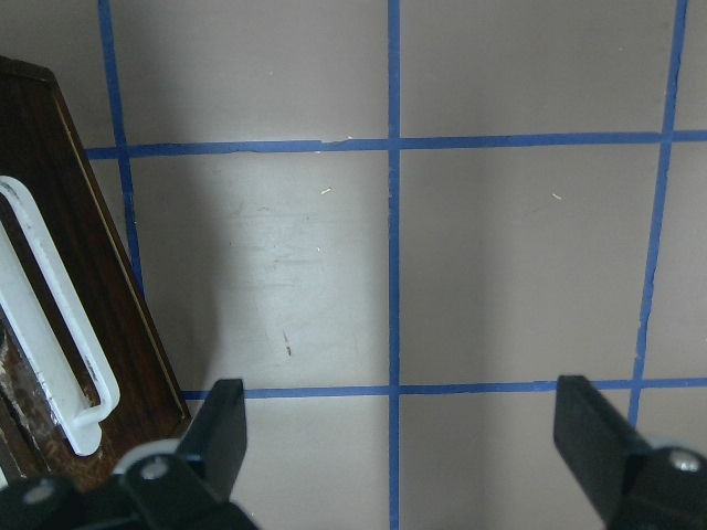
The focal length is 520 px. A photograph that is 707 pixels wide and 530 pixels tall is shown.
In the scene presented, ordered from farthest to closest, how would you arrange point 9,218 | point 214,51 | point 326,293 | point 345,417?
point 345,417 > point 326,293 > point 214,51 > point 9,218

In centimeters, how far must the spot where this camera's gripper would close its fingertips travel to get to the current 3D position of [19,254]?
28.7

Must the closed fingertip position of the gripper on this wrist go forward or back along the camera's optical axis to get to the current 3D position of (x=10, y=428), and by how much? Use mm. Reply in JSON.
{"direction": "forward", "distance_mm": 125}

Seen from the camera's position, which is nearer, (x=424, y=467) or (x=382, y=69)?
(x=382, y=69)

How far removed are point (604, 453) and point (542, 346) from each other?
15.70 inches

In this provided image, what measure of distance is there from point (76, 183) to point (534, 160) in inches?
15.12

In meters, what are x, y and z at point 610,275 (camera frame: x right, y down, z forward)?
(0.229, 0.011, 0.476)

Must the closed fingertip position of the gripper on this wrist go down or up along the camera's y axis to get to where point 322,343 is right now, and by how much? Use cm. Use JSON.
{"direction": "down", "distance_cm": 3.8}

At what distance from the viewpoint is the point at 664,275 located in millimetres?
477

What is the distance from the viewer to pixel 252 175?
451 millimetres

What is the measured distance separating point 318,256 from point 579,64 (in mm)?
276

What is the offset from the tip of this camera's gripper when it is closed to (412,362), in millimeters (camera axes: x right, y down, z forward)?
(37, 57, 336)

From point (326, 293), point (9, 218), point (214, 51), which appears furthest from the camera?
point (326, 293)

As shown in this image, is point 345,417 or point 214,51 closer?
point 214,51

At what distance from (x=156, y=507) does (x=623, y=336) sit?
0.49 m

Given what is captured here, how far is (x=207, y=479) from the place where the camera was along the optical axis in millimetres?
109

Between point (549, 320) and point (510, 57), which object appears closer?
point (510, 57)

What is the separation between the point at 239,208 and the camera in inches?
18.02

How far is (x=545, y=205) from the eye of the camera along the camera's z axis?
0.46m

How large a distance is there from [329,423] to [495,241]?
23.9 cm

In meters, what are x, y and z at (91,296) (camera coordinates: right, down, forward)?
(-0.209, 0.026, 0.398)

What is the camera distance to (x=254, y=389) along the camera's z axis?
0.50m

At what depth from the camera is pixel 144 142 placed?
443 mm

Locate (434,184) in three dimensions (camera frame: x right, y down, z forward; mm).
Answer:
(64, -69, 454)

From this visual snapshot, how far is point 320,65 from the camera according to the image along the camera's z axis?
430 millimetres

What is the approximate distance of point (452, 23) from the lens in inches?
16.64

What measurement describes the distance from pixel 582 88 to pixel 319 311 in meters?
0.30
